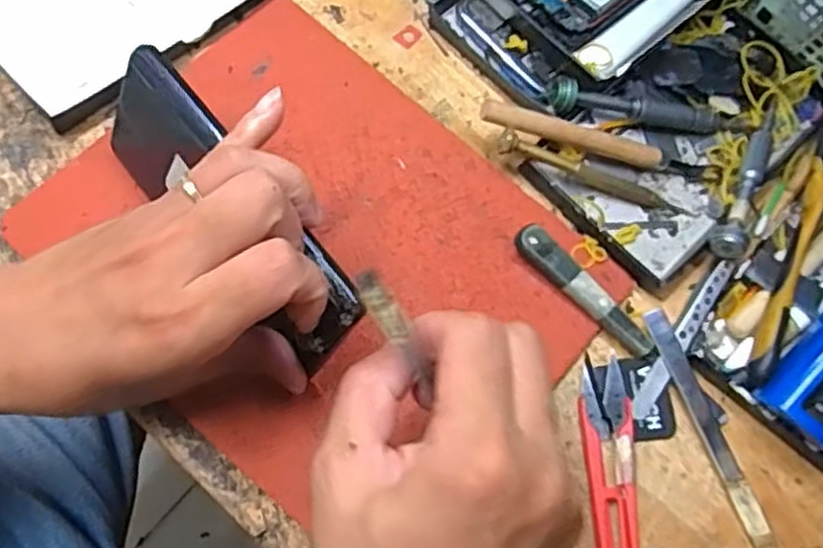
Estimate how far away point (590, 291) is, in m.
0.361
